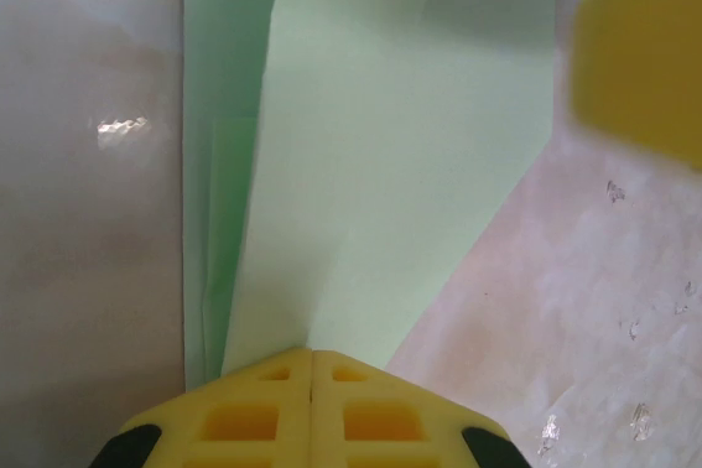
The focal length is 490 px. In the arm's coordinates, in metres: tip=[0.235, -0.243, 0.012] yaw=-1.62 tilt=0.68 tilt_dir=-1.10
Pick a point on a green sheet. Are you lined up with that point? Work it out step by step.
Green sheet: pixel (390, 144)
Spot straight below the gripper: (305, 370)
Offset right in the picture ≈ 0.020 m
Offset up in the picture ≈ 0.044 m
Picture right, in the arm's axes = (cos(yaw), sin(yaw)) = (cos(-1.62), sin(-1.62)) = (-0.049, -0.999)
Picture up, in the arm's axes = (-sin(yaw), cos(yaw)) = (0.999, -0.049)
Move = offset right × picture right + offset up × picture up = 0.020 × (-0.049, -0.999) + 0.044 × (0.999, -0.049) = (0.043, -0.022) m
Goal = tip + move = (0.235, -0.243) + (0.043, -0.022) = (0.278, -0.265) m
Length of the move = √(0.043² + (-0.022)²) = 0.048 m
Lined up (within 0.02 m)? 0.048 ≥ 0.02, so no
